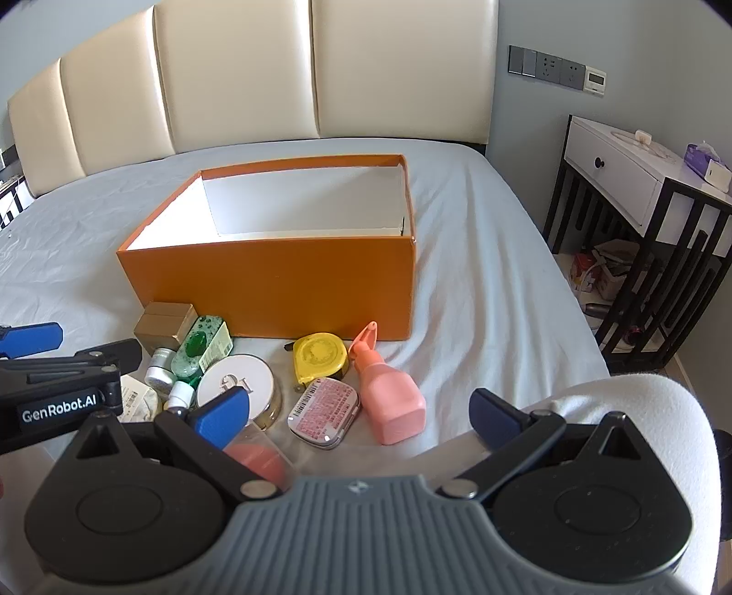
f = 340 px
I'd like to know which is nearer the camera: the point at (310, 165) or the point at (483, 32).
The point at (310, 165).
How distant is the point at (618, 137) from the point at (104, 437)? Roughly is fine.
100 cm.
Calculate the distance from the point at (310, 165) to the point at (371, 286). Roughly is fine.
23 cm.
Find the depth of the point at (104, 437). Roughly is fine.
7 cm.
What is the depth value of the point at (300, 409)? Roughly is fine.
27 cm.
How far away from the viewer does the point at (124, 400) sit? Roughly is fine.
26 cm.
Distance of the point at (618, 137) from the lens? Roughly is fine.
60 cm.
